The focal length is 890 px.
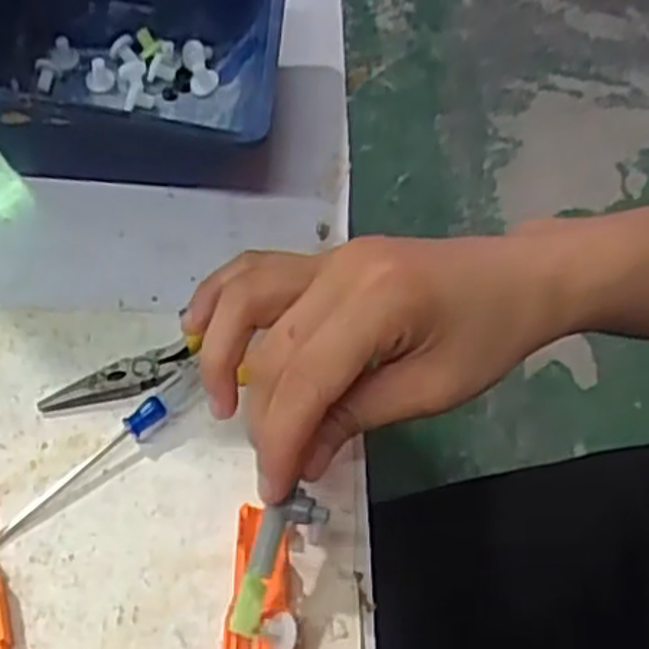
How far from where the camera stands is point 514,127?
1.37 metres

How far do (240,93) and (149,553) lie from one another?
0.22 m

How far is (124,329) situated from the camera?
375mm

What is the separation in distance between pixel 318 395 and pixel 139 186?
0.595 ft

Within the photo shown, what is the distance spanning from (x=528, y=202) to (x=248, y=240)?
95.8cm

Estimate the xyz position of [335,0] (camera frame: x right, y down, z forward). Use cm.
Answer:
(0.1, -16.3, 50.2)

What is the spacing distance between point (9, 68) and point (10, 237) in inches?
3.41

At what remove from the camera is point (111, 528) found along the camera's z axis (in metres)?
0.32

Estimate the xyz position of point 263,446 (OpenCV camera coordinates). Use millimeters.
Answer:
(-20, 40, 287)

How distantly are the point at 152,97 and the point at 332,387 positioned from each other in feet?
0.73

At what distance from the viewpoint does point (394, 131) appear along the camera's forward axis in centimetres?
134.3

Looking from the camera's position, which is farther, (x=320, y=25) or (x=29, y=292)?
(x=320, y=25)

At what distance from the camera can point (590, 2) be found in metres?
1.50

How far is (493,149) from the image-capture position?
53.04 inches

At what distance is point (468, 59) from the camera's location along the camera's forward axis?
1.45 m

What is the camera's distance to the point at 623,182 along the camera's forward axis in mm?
1340

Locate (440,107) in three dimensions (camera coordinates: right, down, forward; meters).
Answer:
(0.151, -0.297, 1.384)

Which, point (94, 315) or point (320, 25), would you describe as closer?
point (94, 315)

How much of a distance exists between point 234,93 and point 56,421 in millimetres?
184

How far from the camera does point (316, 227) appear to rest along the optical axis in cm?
41.4
